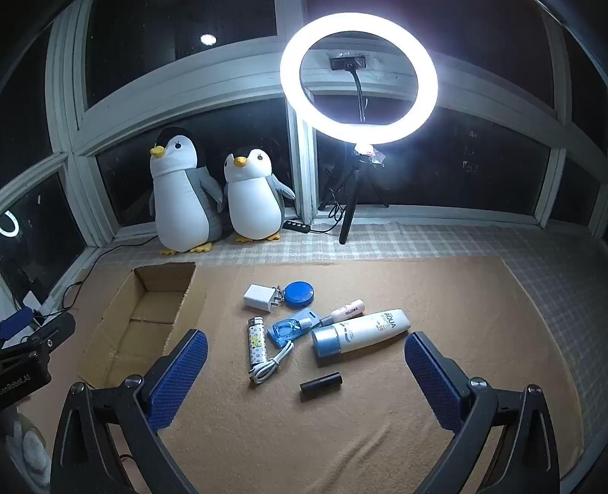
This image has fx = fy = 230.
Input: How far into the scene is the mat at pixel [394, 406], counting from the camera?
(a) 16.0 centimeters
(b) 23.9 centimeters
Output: b
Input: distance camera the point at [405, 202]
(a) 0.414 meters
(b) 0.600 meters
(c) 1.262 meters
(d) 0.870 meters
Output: b
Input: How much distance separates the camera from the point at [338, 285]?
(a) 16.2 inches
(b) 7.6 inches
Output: a
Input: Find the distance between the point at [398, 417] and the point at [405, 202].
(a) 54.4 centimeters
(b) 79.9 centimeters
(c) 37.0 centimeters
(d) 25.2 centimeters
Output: a
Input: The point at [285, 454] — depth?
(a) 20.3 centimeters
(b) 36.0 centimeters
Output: a
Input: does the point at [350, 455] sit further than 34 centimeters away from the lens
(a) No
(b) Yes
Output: a
